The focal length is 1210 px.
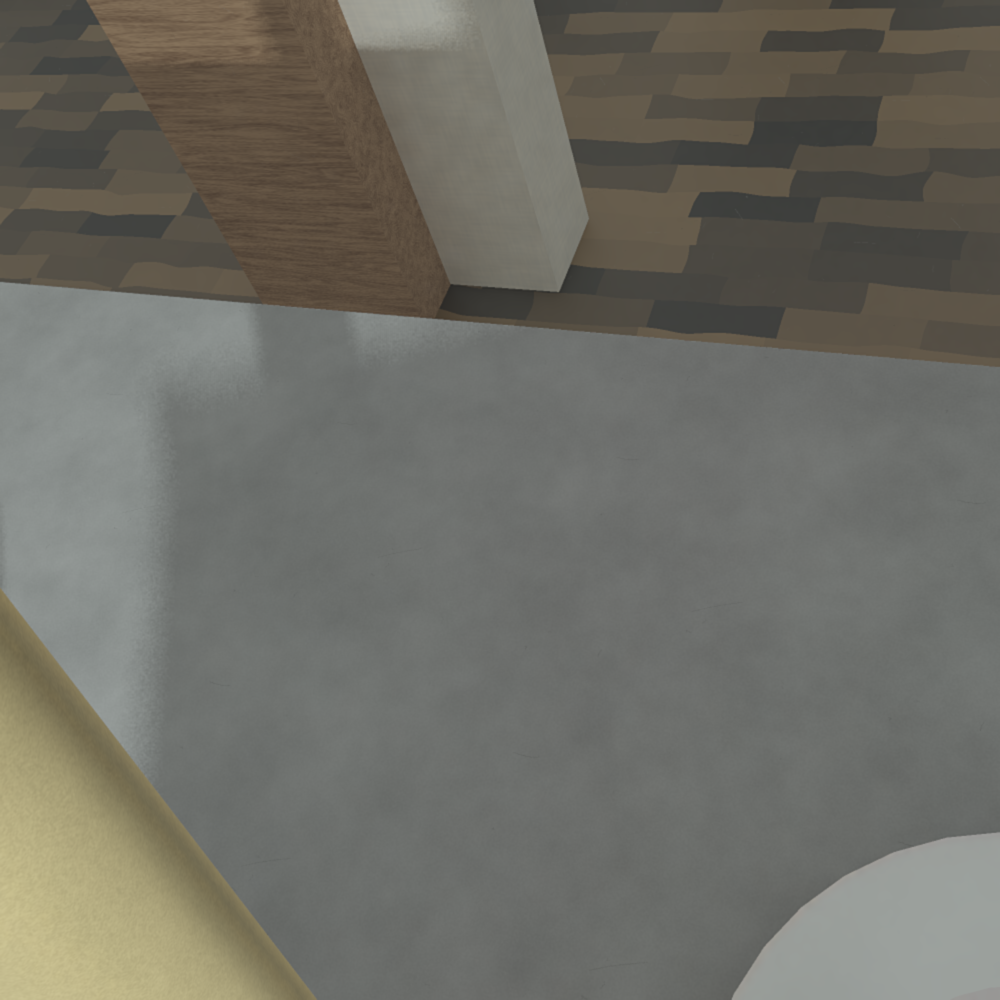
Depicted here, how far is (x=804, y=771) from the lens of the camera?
0.46 metres

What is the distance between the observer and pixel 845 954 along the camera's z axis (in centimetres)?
41.0

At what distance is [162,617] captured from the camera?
586 mm

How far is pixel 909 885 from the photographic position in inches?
16.33

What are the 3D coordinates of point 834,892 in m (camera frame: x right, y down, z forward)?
(0.115, 0.135, 0.417)

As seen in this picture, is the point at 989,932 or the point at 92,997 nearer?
the point at 92,997

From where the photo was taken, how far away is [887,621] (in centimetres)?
49.1

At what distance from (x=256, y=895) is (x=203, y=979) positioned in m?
0.33

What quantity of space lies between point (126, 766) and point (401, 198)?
1.69 m

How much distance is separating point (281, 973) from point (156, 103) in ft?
5.45

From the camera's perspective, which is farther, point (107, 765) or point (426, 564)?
point (426, 564)

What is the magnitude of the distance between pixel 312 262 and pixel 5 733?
1.79m

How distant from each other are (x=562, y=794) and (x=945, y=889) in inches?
5.74

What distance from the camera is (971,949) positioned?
0.41 m

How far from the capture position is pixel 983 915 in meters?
0.41

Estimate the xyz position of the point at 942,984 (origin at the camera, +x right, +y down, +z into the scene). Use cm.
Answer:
(14.8, 16.2, 40.5)

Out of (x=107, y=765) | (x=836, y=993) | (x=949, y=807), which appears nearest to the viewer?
(x=107, y=765)

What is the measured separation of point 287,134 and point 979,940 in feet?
4.81

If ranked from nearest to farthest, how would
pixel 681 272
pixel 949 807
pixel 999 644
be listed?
pixel 949 807 < pixel 999 644 < pixel 681 272

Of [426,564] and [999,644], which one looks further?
[426,564]

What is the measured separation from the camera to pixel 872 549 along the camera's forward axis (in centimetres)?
51.1

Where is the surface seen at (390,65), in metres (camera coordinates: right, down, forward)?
(-0.147, -0.583, 1.627)

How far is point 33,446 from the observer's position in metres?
0.68
